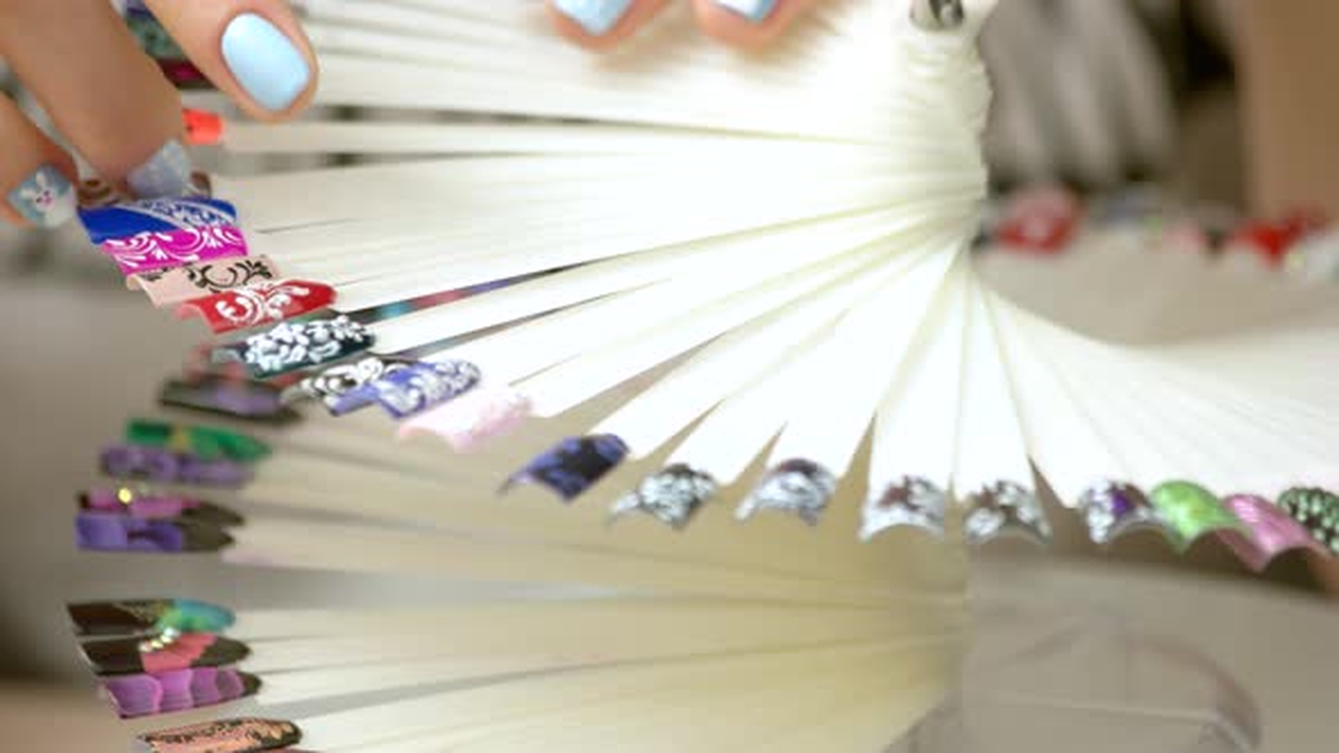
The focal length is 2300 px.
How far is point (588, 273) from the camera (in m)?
0.338
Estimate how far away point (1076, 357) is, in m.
0.341
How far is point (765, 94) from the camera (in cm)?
35.5
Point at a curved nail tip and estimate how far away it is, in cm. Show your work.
Pixel: (148, 618)
Edge pixels: (71, 618), (234, 618)
Apparent span = 234 - 71 = 163 px
Real span ≈ 2.4 cm
Distance from the camera = focal length · real span / apparent span = 2300 · 2.4 / 163 = 33.9 cm
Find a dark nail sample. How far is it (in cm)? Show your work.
Pixel: (162, 654)
Edge pixels: (85, 656), (248, 649)
Apparent span = √((248 - 85)² + (656 - 649)²) = 163 px
Real span ≈ 2.4 cm
Distance from the camera = focal length · real span / apparent span = 2300 · 2.4 / 163 = 33.9 cm
